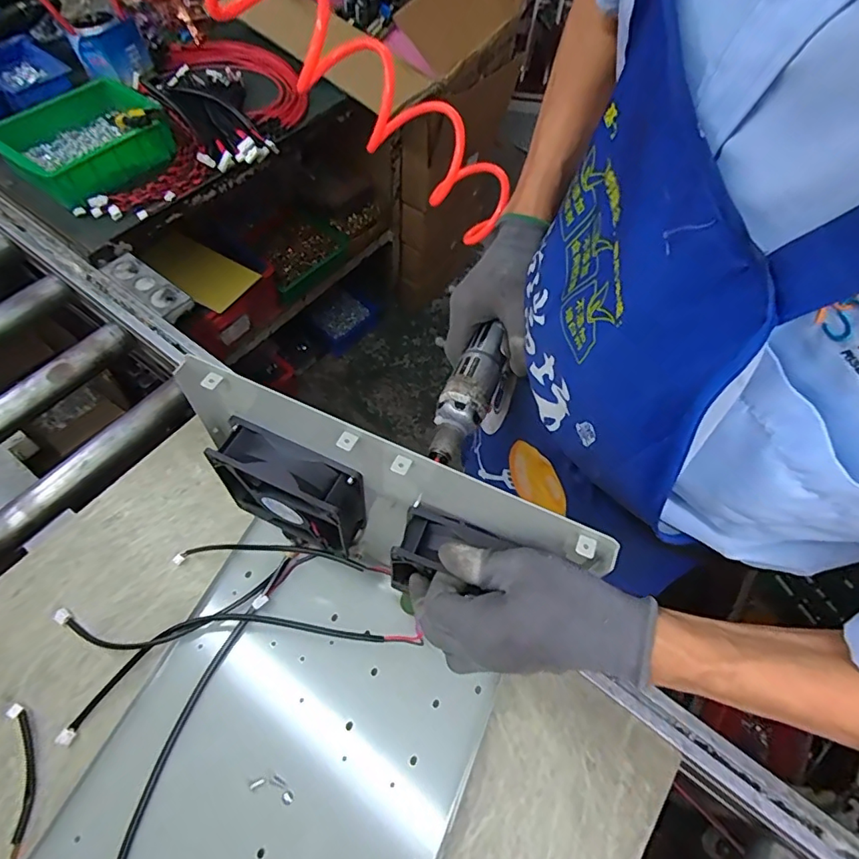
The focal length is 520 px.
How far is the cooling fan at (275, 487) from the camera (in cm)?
44.9
